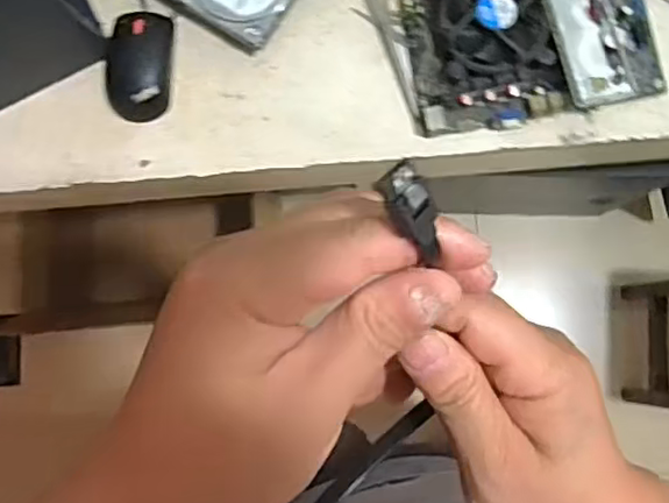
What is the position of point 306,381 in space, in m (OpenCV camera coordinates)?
(-0.007, 0.035, 0.207)

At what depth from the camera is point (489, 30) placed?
0.574 m

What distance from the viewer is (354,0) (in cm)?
62.2

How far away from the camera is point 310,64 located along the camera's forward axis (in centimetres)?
62.8

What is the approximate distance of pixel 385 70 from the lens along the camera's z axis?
620mm

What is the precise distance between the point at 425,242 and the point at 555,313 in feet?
4.244

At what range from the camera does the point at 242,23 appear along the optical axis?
1.949 feet

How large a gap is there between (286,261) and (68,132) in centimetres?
50.8

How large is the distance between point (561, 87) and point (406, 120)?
5.31 inches

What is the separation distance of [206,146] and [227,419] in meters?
0.450

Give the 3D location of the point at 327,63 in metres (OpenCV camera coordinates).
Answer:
(-0.005, -0.169, 0.626)

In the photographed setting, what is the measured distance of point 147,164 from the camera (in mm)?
635

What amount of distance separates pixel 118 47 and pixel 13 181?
14.5 centimetres

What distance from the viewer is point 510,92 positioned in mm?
596

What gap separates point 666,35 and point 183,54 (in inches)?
16.83

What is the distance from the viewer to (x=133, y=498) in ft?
0.690

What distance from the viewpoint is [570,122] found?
0.607 m

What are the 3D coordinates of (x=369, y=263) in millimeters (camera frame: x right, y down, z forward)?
(10, 3, 205)
